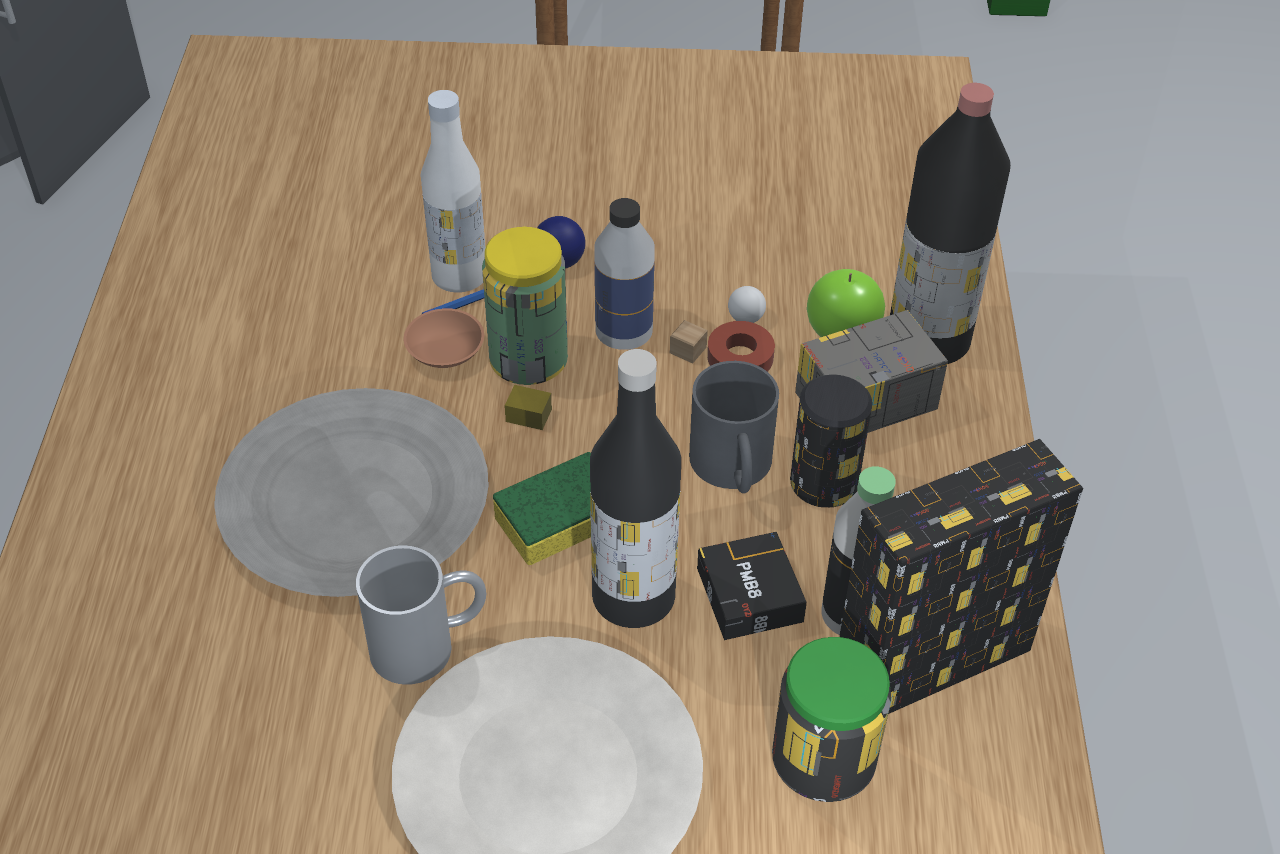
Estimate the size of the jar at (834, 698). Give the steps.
True size ≈ 13.9 cm
Edges: (820, 800), (843, 638)
Size in pixels = sqrt((843 - 820)^2 + (800 - 638)^2) = 164 px
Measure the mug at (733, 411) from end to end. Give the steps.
True size ≈ 12.2 cm
Edges: (726, 488), (738, 361)
Size in pixels = sqrt((738 - 726)^2 + (488 - 361)^2) = 128 px
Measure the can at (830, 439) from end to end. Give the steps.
True size ≈ 13.0 cm
Edges: (821, 506), (839, 375)
Size in pixels = sqrt((839 - 821)^2 + (506 - 375)^2) = 132 px
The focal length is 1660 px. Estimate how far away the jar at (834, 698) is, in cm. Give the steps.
Depth = focal length * true size / size in pixels = 1660 * 13.9 / 164 = 140.7 cm
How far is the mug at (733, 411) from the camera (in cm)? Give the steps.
Depth = focal length * true size / size in pixels = 1660 * 12.2 / 128 = 158.2 cm
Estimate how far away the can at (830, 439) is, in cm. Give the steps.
Depth = focal length * true size / size in pixels = 1660 * 13.0 / 132 = 163.5 cm
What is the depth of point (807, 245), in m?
1.834
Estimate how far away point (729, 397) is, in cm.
161.6
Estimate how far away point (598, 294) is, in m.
1.684
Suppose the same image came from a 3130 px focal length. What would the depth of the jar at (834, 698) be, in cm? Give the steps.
Depth = focal length * true size / size in pixels = 3130 * 13.9 / 164 = 265.3 cm
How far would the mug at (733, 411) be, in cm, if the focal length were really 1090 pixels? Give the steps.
Depth = focal length * true size / size in pixels = 1090 * 12.2 / 128 = 103.9 cm
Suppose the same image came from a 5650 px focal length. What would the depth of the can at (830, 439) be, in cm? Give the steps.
Depth = focal length * true size / size in pixels = 5650 * 13.0 / 132 = 556.4 cm
